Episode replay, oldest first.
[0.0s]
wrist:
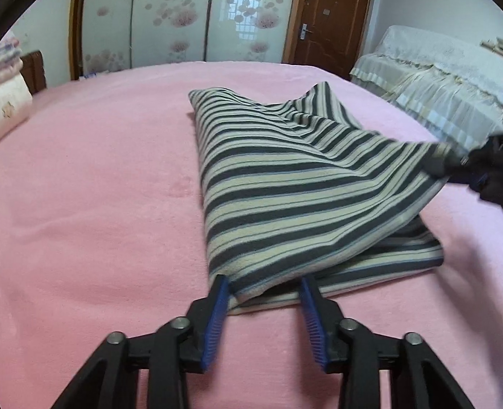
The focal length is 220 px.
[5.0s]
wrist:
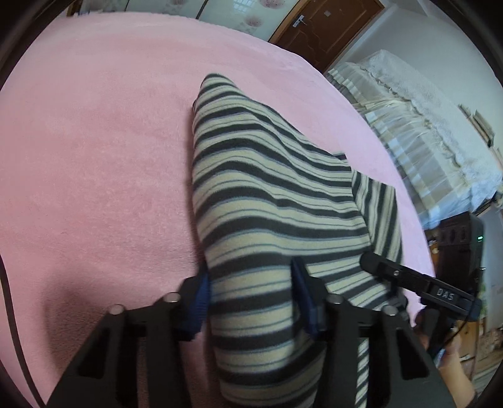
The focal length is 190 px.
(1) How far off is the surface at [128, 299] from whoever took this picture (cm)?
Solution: 8.5 cm.
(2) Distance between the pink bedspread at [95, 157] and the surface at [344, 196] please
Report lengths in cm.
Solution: 24.3 cm.
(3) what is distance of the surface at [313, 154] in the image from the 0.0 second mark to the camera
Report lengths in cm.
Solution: 21.2 cm.
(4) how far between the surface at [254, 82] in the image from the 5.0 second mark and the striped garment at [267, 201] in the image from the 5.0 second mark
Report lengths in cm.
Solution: 32.1 cm.
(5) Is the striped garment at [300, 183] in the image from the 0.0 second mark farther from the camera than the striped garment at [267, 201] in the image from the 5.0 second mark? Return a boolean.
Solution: True
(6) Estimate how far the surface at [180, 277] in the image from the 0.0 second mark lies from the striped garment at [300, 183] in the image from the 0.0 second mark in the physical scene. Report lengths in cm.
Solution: 10.9 cm.
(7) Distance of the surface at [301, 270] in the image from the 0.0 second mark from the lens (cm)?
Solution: 11.7 cm.
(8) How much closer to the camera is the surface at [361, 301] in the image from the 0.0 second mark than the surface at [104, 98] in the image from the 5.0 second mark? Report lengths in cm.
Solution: 2.0 cm.
